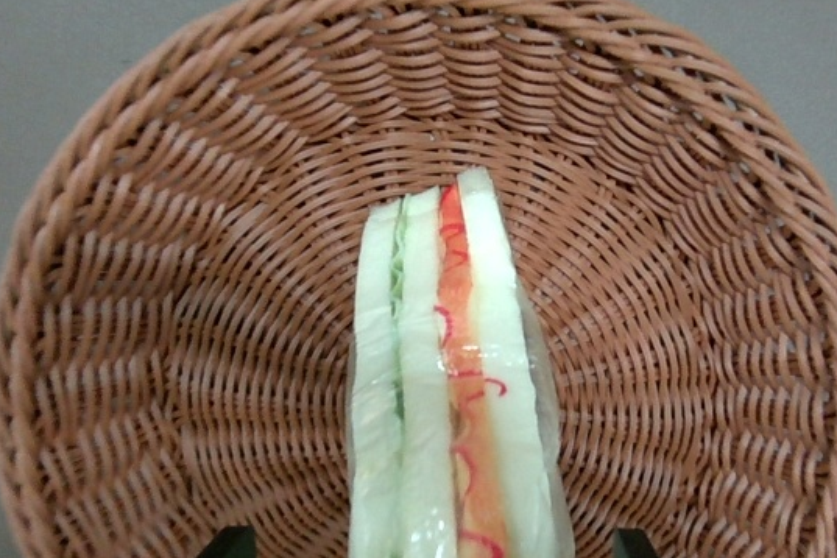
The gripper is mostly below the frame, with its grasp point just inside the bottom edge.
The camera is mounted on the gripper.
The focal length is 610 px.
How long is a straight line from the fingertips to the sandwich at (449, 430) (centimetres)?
~4.1 centimetres.

